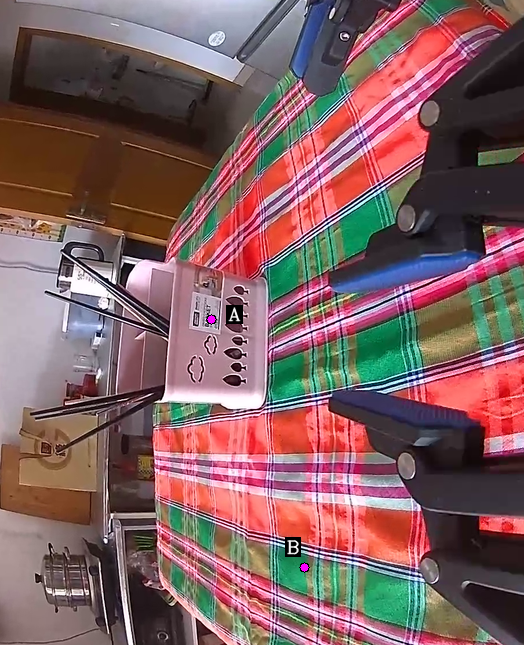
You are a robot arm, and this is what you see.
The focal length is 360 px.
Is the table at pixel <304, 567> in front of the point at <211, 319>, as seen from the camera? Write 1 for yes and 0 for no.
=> 1
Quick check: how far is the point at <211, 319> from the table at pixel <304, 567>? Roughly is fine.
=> 258 millimeters.
